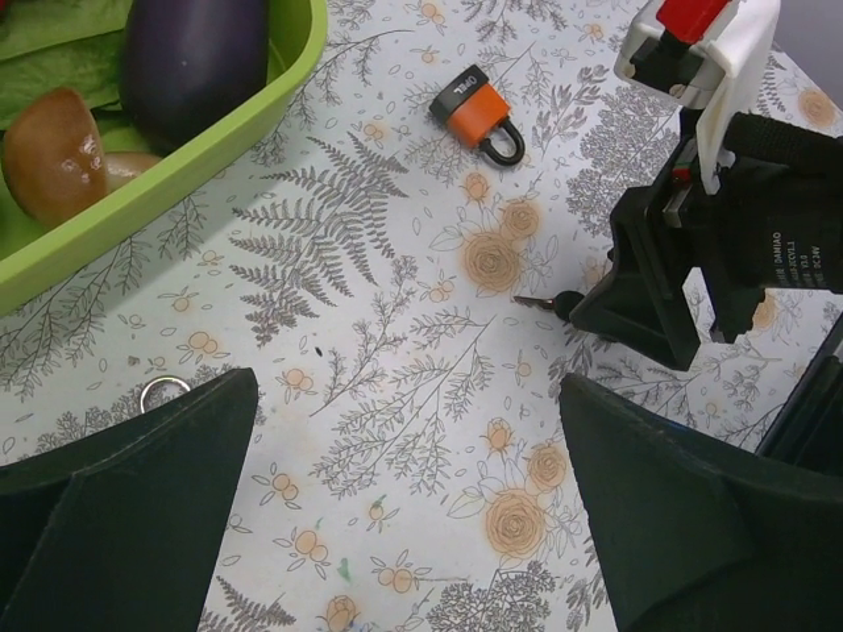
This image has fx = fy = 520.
In a horizontally flipped copy of this photo, which side of the eggplant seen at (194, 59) would the orange-and-black padlock be on: left or right?
Answer:
left
If the camera rolled a full turn around its lens axis, which side of the image would the eggplant be on, left or right?
Answer:
left
